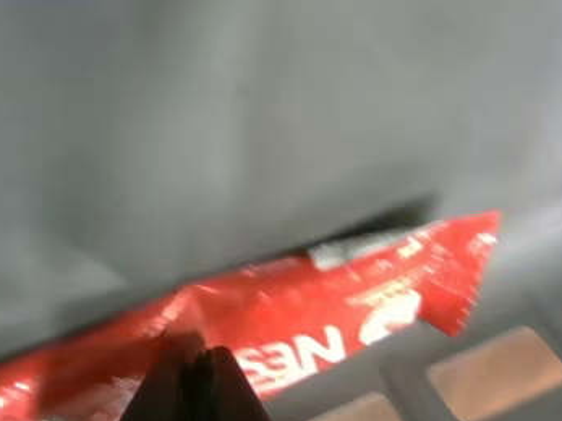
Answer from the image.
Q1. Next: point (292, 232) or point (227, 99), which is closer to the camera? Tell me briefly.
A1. The nearer one is point (227, 99).

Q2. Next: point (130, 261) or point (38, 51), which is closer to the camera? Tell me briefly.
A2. The nearer one is point (38, 51).

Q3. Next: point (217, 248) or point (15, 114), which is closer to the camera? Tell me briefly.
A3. The nearer one is point (15, 114).

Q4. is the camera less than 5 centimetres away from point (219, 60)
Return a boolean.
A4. false

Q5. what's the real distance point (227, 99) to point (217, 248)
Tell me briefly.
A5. Somewhere around 3.1 centimetres.

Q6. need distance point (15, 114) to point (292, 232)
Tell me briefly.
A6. Around 5.8 centimetres, point to point.

